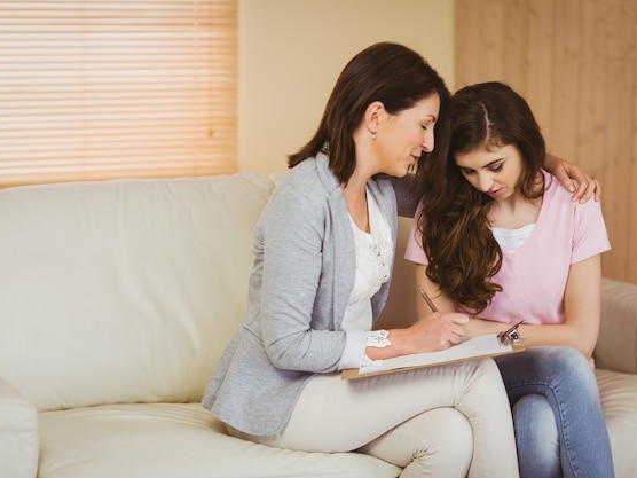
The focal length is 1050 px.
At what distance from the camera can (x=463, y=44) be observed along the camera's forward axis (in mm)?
4098

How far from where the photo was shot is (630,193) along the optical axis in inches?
175

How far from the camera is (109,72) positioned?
3727 mm

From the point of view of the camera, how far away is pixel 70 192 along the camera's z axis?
2788 mm

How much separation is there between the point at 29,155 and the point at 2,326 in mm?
1236

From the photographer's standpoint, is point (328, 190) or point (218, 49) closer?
point (328, 190)

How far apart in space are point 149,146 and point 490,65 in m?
1.38

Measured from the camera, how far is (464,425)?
2.15 meters

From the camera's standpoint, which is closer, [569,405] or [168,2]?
[569,405]

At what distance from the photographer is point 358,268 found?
7.80 ft

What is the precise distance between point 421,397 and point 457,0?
7.43 ft

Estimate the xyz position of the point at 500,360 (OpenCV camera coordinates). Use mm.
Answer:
(430, 288, 2483)

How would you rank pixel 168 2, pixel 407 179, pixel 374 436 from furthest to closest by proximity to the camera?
pixel 168 2, pixel 407 179, pixel 374 436

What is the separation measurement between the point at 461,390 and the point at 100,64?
2.07 m

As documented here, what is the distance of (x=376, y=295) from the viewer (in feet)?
8.22

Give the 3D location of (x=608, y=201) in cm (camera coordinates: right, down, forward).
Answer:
(123, -16, 442)

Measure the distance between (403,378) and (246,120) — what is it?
6.11 ft

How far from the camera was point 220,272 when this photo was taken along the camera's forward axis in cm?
279

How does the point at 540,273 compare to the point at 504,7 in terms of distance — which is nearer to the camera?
the point at 540,273

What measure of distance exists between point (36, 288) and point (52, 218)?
0.64 ft

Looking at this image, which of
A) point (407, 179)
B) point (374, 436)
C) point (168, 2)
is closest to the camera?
point (374, 436)

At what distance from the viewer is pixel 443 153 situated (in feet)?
8.16

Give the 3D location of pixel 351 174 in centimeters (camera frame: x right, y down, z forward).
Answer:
(7, -14, 236)
